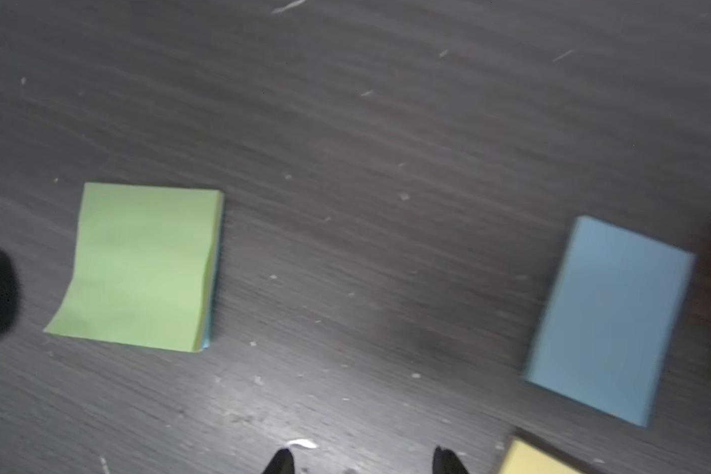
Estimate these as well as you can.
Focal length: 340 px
How long does the blue page seen at column 603, row 336 measure from end to end? Roughly is fine. Reply in plain English.
Probably 77 millimeters.
What depth would a depth sensor at the camera report for the blue page seen at column 603, row 336? Roughly is fine. Reply in plain English.
About 154 millimeters from the camera.
